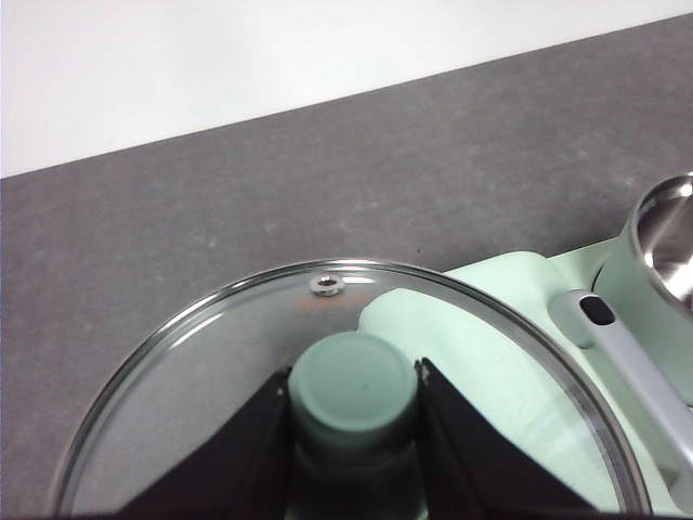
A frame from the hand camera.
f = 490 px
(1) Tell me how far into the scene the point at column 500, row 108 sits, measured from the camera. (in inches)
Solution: It's 25.6 inches away.
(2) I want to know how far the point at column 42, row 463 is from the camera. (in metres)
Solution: Its depth is about 0.400 metres.
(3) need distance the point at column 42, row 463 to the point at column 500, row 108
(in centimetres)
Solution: ~62.8 centimetres
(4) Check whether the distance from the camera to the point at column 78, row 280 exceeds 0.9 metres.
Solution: Nope
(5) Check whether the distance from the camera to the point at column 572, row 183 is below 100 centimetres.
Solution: Yep
